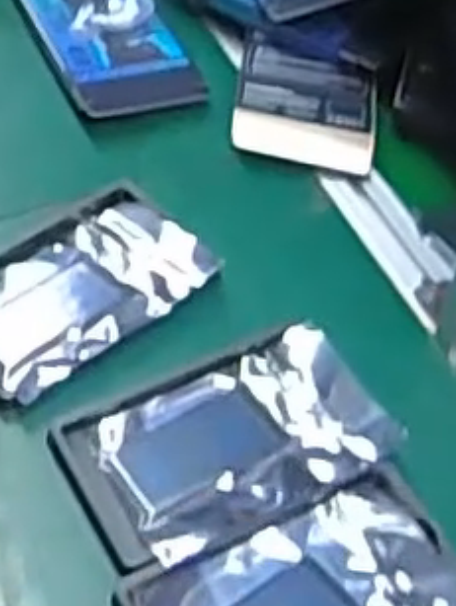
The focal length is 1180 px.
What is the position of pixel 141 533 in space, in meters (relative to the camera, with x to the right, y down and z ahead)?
(-0.044, 0.113, 0.604)

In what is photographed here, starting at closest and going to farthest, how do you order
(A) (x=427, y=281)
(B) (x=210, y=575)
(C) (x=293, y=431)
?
(B) (x=210, y=575) → (C) (x=293, y=431) → (A) (x=427, y=281)

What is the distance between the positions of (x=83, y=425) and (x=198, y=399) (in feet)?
0.213

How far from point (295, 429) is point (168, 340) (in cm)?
8.6

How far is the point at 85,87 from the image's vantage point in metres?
0.780

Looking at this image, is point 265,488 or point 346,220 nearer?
point 265,488

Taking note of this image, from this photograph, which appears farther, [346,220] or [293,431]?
[346,220]

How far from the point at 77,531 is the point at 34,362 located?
0.328 ft

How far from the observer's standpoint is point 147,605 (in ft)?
1.891

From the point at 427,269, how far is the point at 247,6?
0.784 feet

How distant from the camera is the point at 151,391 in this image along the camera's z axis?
658mm

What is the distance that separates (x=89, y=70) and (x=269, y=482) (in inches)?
12.90

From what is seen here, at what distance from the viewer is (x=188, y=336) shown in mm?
687

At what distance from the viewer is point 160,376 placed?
66.7cm

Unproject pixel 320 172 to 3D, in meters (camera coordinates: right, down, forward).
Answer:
(0.062, -0.087, 0.791)

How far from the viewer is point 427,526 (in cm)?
61.8

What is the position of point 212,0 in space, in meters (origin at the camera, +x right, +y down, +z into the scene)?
(-0.011, -0.222, 0.857)

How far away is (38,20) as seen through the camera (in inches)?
32.73

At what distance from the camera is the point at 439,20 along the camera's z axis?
81.7cm

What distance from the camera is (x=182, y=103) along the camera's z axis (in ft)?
2.653

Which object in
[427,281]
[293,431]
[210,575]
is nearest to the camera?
[210,575]

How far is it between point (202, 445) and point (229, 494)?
3.5cm
